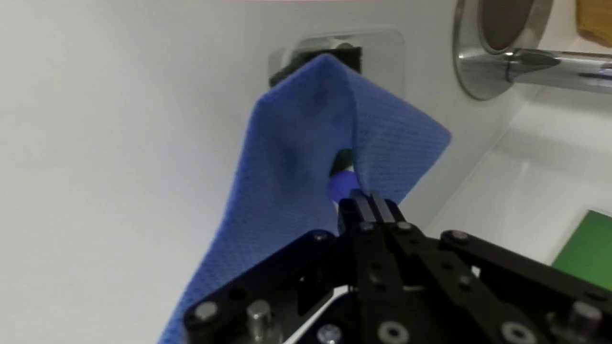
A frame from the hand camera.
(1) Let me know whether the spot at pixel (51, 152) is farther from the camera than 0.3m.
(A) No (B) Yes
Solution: A
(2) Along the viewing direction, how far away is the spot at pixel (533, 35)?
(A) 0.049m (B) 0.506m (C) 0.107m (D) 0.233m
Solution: B
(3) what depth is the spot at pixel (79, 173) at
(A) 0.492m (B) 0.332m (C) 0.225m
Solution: C
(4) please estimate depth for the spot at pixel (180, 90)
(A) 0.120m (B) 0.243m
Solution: B
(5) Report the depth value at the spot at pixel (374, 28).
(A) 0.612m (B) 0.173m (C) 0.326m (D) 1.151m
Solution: C
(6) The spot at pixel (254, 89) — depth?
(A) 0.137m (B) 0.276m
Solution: B
